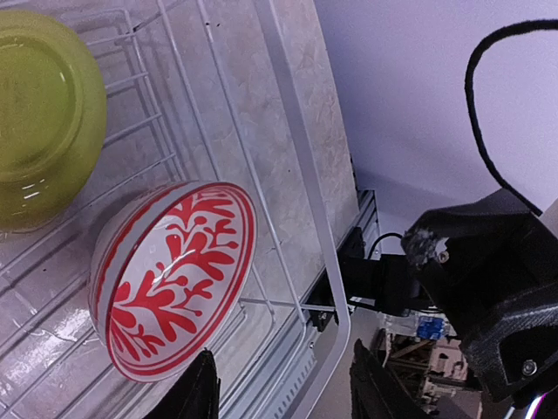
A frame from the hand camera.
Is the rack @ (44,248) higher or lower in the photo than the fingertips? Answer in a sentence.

In the photo, the rack @ (44,248) appears higher than the fingertips.

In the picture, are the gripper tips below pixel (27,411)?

No.

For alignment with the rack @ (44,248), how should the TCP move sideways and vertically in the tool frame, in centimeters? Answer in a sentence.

The gripper is lined up with the rack once it moves 14.2 cm to the left and 0.2 cm up.

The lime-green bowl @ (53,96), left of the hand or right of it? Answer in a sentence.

To center on the lime-green bowl, the arm must translate left.

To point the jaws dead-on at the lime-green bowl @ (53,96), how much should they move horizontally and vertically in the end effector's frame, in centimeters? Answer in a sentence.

In the gripper's frame, pointing the fingers straight at the lime-green bowl @ (53,96) calls for a shift of 8.9 cm to the left and 8.6 cm up.

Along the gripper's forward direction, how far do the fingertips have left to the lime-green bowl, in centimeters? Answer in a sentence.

The gripper's remaining advance to be level with the lime-green bowl is 3.9 cm.

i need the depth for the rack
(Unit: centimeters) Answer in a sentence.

The estimated depth of the rack from the camera is 14.6 cm.

